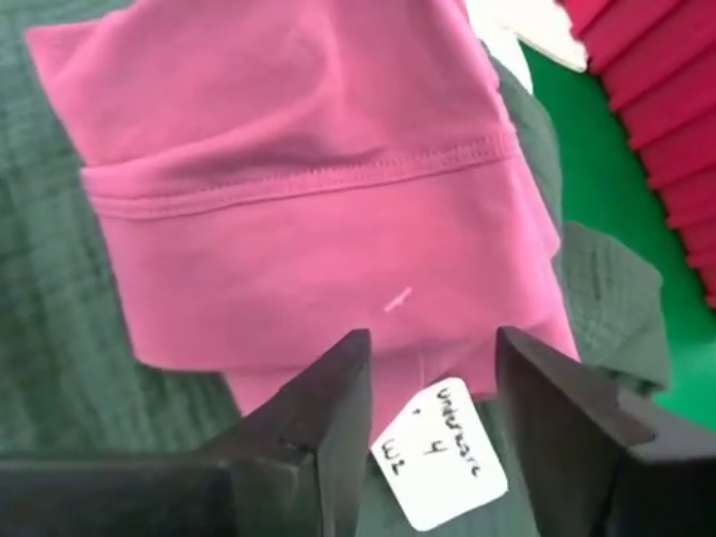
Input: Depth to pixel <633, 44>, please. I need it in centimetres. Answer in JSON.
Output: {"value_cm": 31.0}
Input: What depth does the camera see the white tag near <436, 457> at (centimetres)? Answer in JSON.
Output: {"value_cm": 15.4}
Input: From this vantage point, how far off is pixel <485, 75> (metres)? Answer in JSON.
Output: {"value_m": 0.116}
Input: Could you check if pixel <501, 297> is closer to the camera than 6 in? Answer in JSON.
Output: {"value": true}
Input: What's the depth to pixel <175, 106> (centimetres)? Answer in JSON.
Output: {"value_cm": 11.3}
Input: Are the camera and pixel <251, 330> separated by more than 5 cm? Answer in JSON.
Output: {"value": true}
